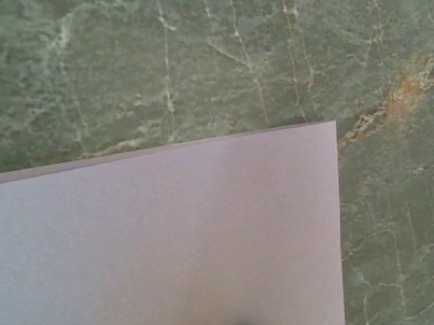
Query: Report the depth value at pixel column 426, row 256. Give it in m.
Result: Pixel column 426, row 256 sits about 0.118 meters away.
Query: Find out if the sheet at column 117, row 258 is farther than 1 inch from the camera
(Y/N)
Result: Y
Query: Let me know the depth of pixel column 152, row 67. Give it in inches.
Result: That's 3.0 inches.
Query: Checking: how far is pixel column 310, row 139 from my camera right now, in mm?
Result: Depth: 93 millimeters.
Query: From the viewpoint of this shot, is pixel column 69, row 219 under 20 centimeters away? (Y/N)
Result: Y
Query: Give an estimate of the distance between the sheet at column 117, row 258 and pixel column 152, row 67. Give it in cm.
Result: Estimated: 3.4 centimeters.
